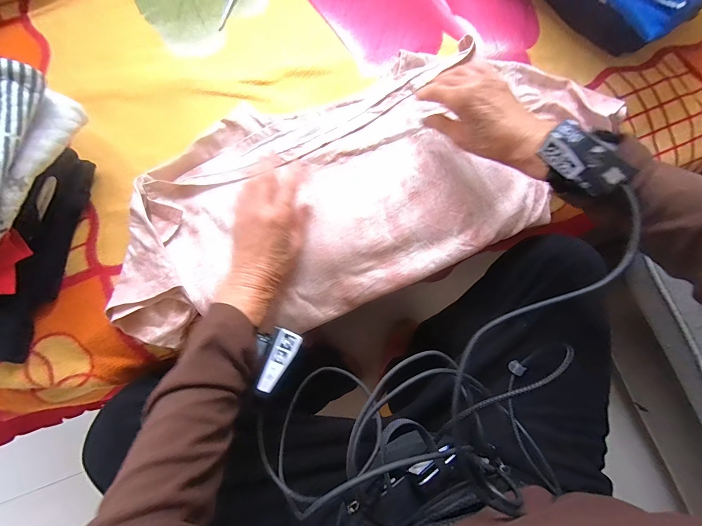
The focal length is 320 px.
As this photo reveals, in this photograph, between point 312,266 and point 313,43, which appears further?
point 313,43

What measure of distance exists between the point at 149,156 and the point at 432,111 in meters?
0.378

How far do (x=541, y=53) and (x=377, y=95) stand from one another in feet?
0.982

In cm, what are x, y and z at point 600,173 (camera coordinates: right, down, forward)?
(19.8, -7.1, 25.0)

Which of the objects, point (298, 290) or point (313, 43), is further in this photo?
point (313, 43)

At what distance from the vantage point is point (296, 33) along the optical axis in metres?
0.467

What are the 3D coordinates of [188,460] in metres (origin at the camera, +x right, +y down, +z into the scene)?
(-0.121, 0.147, 0.235)

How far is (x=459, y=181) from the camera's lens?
1.311 feet

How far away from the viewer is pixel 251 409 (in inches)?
12.49

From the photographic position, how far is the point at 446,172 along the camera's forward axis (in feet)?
1.307

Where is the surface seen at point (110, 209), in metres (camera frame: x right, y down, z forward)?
(-0.302, -0.067, 0.396)

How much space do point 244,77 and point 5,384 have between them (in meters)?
0.471

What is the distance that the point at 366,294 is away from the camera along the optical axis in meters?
0.404

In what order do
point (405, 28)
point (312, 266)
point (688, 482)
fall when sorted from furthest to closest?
point (688, 482), point (405, 28), point (312, 266)

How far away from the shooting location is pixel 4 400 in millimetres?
369

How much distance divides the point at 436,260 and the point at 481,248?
0.058 meters

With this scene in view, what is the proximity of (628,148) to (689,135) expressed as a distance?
12.58 inches

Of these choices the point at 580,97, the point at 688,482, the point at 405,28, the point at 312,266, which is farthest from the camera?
the point at 688,482

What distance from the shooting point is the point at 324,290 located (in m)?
0.395

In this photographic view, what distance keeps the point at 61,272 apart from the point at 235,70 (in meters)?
0.346

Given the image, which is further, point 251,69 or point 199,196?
point 251,69

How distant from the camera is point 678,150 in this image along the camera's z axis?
463 millimetres

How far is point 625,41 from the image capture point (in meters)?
0.430
